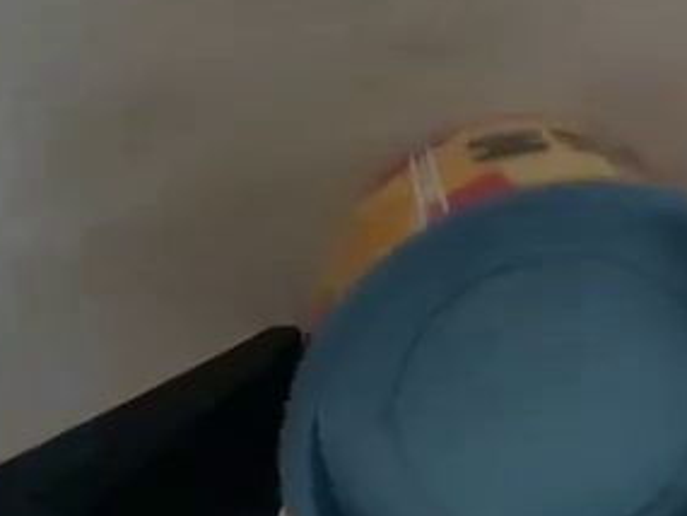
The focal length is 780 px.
What is the direct line distance between the spot at pixel x=104, y=406 and the spot at pixel x=353, y=507? (in mm) Use a full sentence.
From the spot at pixel x=104, y=406 to the spot at pixel x=353, y=507 it is 47 millimetres.
Between the spot at pixel x=104, y=406 and the spot at pixel x=119, y=427, which is at greater depth? Use a full sentence.
Of the spot at pixel x=104, y=406 and the spot at pixel x=119, y=427, the more distant from the viewpoint is the spot at pixel x=104, y=406.
How far is the spot at pixel x=83, y=143 from where the picture was taken? (in mm) Use a full sentence.
From where the picture was taken, the spot at pixel x=83, y=143 is about 112 millimetres away.
